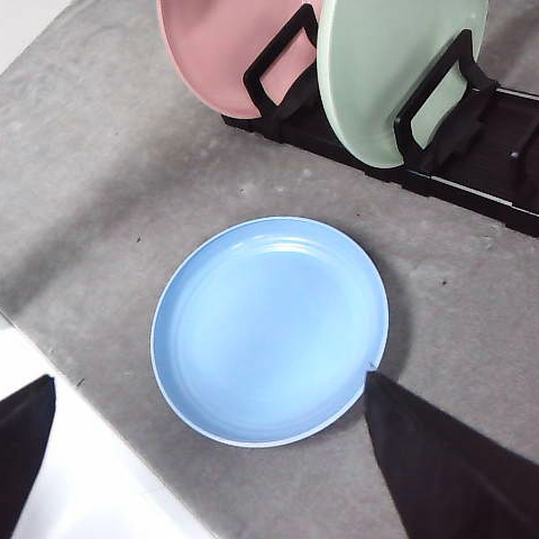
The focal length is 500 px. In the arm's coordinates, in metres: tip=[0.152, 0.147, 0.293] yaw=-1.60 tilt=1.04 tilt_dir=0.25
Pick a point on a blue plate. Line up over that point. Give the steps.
Blue plate: at (270, 331)
Spot straight below the gripper: (385, 535)
Offset right in the picture ≈ -0.062 m
Offset up in the picture ≈ 0.151 m
Picture right, in the arm's axes = (cos(yaw), sin(yaw)) = (cos(-1.60), sin(-1.60)) = (-0.029, -1.000)
Picture up, in the arm's axes = (-sin(yaw), cos(yaw)) = (1.000, -0.029)
Move = offset right × picture right + offset up × picture up = -0.062 × (-0.029, -1.000) + 0.151 × (1.000, -0.029) = (0.153, 0.058) m
Target = tip + move = (0.152, 0.147) + (0.153, 0.058) = (0.305, 0.205) m
Length of the move = √(0.153² + 0.058²) = 0.164 m
Lined up before the move (within 0.02 m)? 0.164 ≥ 0.02, so no
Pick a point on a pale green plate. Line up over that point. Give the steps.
Pale green plate: at (378, 45)
Spot straight below the gripper: (385, 535)
Offset right in the picture ≈ 0.072 m
Offset up in the picture ≈ 0.313 m
Picture right, in the arm's axes = (cos(yaw), sin(yaw)) = (cos(-1.60), sin(-1.60)) = (-0.029, -1.000)
Picture up, in the arm's axes = (-sin(yaw), cos(yaw)) = (1.000, -0.029)
Move = offset right × picture right + offset up × picture up = 0.072 × (-0.029, -1.000) + 0.313 × (1.000, -0.029) = (0.311, -0.081) m
Target = tip + move = (0.152, 0.147) + (0.311, -0.081) = (0.463, 0.066) m
Length of the move = √(0.311² + (-0.081)²) = 0.321 m
Lined up before the move (within 0.02 m)? 0.321 ≥ 0.02, so no
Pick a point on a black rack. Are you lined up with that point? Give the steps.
Black rack: at (489, 162)
Spot straight below the gripper: (385, 535)
Offset right in the picture ≈ 0.134 m
Offset up in the picture ≈ 0.266 m
Picture right, in the arm's axes = (cos(yaw), sin(yaw)) = (cos(-1.60), sin(-1.60)) = (-0.029, -1.000)
Picture up, in the arm's axes = (-sin(yaw), cos(yaw)) = (1.000, -0.029)
Move = offset right × picture right + offset up × picture up = 0.134 × (-0.029, -1.000) + 0.266 × (1.000, -0.029) = (0.262, -0.142) m
Target = tip + move = (0.152, 0.147) + (0.262, -0.142) = (0.414, 0.005) m
Length of the move = √(0.262² + (-0.142)²) = 0.298 m
Lined up (within 0.02 m)? 0.298 ≥ 0.02, so no
